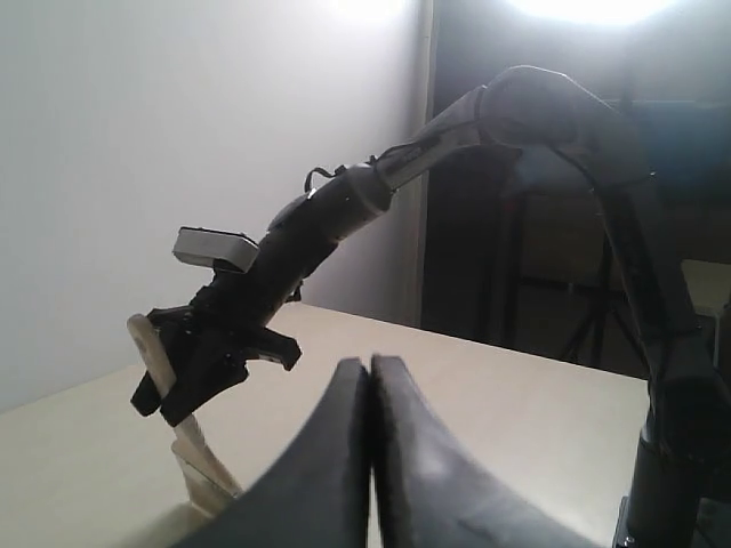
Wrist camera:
which nearer the surface at x=302, y=188 or the surface at x=183, y=405: surface at x=183, y=405
greater camera distance (the surface at x=560, y=83, the surface at x=439, y=328): surface at x=439, y=328
depth at the surface at x=509, y=243 (cm): 208.0
distance from camera to the surface at x=102, y=180 (cm): 79.0
